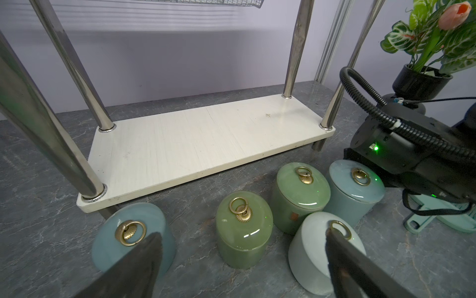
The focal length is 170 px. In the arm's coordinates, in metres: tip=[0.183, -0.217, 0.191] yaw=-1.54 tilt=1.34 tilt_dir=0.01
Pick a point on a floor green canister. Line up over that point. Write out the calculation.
Floor green canister: pixel (243, 213)
Spot straight below the gripper: below the picture
Error right in the picture ≈ 0.012 m
Error up in the picture ≈ 0.069 m
Picture right, in the arm's axes = (cos(yaw), sin(yaw)) = (cos(-1.54), sin(-1.54)) = (0.031, -1.000)
Picture up, in the arm's axes = (-sin(yaw), cos(yaw)) = (1.000, 0.031)
Move = error right × picture right + error up × picture up = 0.012 × (0.031, -1.000) + 0.069 × (1.000, 0.031) = (0.069, -0.010) m
Goal = tip + move = (0.183, -0.217) + (0.069, -0.010) = (0.252, -0.227) m
Distance to move = √(0.069² + (-0.010)²) = 0.070 m
Lined up to begin with (within 0.02 m)? 0.070 ≥ 0.02, so no
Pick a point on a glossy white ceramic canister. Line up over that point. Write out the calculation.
Glossy white ceramic canister: pixel (308, 258)
Spot straight below the gripper: below the picture
Error right in the picture ≈ 0.091 m
Error up in the picture ≈ 0.032 m
Picture right, in the arm's axes = (cos(yaw), sin(yaw)) = (cos(-1.54), sin(-1.54)) = (0.031, -1.000)
Picture up, in the arm's axes = (-sin(yaw), cos(yaw)) = (1.000, 0.031)
Move = error right × picture right + error up × picture up = 0.091 × (0.031, -1.000) + 0.032 × (1.000, 0.031) = (0.035, -0.090) m
Goal = tip + move = (0.183, -0.217) + (0.035, -0.090) = (0.218, -0.307) m
Distance to move = √(0.035² + (-0.090)²) = 0.097 m
Lined up to begin with (within 0.02 m)? 0.097 ≥ 0.02, so no
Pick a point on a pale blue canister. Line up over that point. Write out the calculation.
Pale blue canister: pixel (357, 188)
Spot straight below the gripper: below the picture
Error right in the picture ≈ 0.188 m
Error up in the picture ≈ 0.117 m
Picture right, in the arm's axes = (cos(yaw), sin(yaw)) = (cos(-1.54), sin(-1.54)) = (0.031, -1.000)
Picture up, in the arm's axes = (-sin(yaw), cos(yaw)) = (1.000, 0.031)
Move = error right × picture right + error up × picture up = 0.188 × (0.031, -1.000) + 0.117 × (1.000, 0.031) = (0.123, -0.184) m
Goal = tip + move = (0.183, -0.217) + (0.123, -0.184) = (0.306, -0.401) m
Distance to move = √(0.123² + (-0.184)²) = 0.221 m
Lined up to begin with (within 0.02 m)? 0.221 ≥ 0.02, so no
